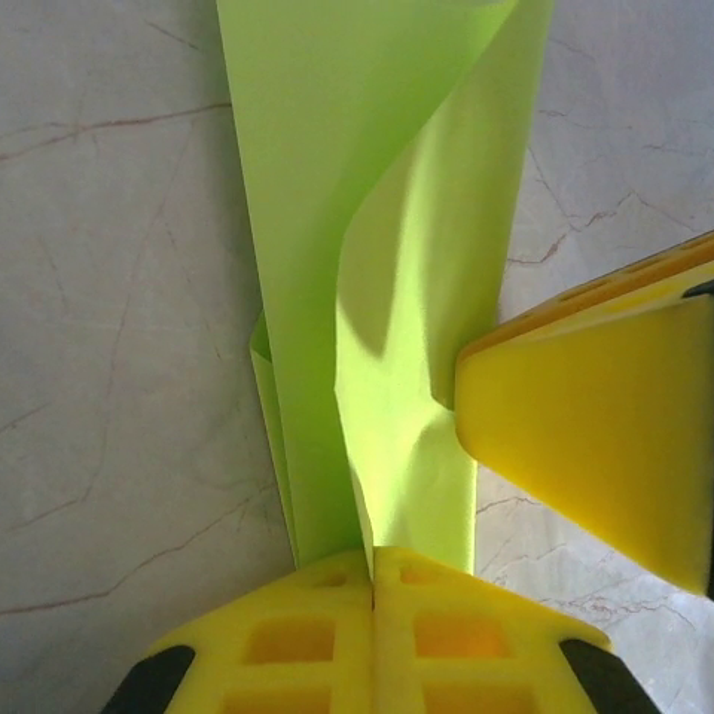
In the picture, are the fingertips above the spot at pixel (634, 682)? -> yes
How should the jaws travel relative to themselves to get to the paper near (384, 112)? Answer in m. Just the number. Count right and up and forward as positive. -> (+0.002, +0.067, +0.035)
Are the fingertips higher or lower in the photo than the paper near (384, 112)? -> lower
